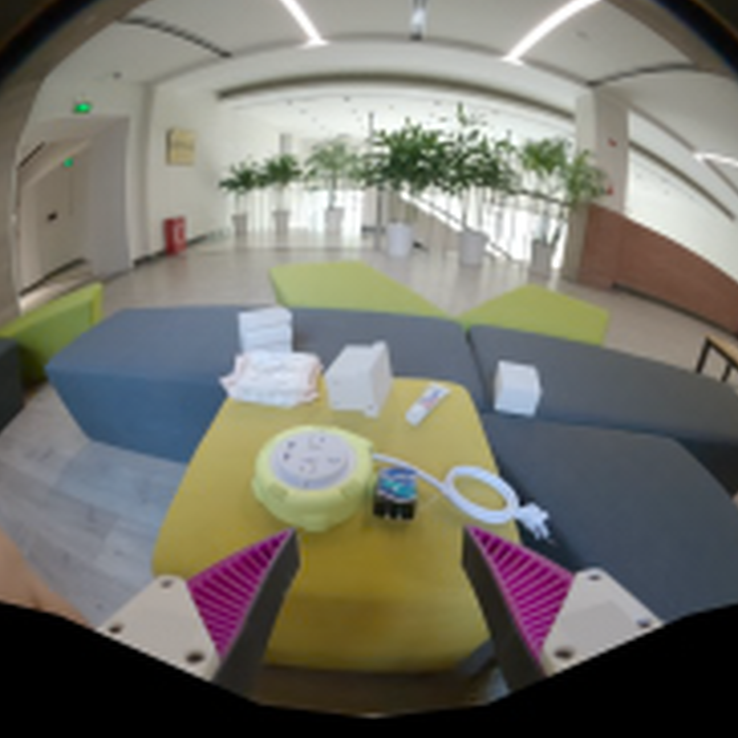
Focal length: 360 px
the depth at the spot at pixel (602, 338)? -> 113.6 centimetres
Find the depth of the spot at pixel (131, 476). -> 90.1 centimetres
What's the camera's distance to the spot at pixel (638, 196)? -> 396.8 centimetres
Taking depth into account, what's the distance between the spot at pixel (602, 338) and the spot at pixel (561, 257)? -> 388.9 centimetres
